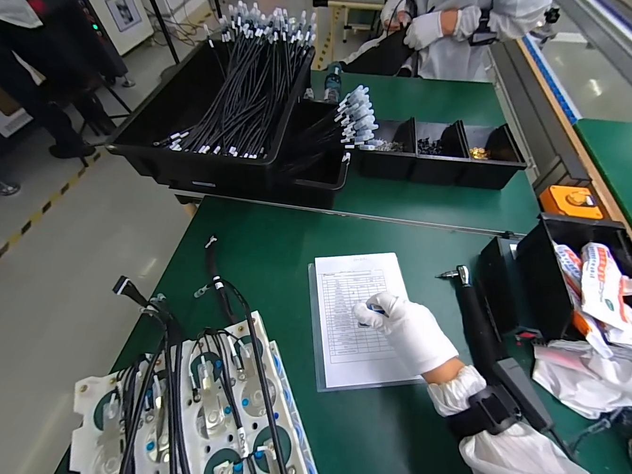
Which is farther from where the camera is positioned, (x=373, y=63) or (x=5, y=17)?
(x=5, y=17)

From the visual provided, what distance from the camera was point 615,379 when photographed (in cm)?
34.1

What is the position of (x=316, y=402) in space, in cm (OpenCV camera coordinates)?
(0.1, 23.2, 37.4)

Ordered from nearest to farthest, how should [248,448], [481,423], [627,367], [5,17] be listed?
[248,448], [481,423], [627,367], [5,17]

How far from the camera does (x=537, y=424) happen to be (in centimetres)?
27.1

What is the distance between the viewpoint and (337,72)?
0.82 metres

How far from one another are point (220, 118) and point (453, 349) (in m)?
0.59

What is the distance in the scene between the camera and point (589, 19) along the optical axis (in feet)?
3.82

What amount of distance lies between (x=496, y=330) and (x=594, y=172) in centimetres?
44.5

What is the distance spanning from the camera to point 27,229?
1.93 metres

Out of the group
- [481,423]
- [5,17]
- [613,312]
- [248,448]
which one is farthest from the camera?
[5,17]

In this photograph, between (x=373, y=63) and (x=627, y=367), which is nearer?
(x=627, y=367)

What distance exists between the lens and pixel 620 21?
1044 mm

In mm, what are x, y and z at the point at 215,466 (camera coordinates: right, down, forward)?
(-84, 193, 225)

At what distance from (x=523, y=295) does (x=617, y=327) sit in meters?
0.11

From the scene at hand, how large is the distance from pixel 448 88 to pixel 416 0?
307 millimetres

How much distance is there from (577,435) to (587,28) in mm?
1660

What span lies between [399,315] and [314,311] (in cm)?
15.5

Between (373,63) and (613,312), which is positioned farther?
(373,63)

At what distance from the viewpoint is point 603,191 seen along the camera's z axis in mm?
531

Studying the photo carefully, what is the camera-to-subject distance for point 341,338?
1.378 ft

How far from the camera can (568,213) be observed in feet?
1.67

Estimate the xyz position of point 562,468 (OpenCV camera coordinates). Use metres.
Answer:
(0.232, 0.217, 0.251)
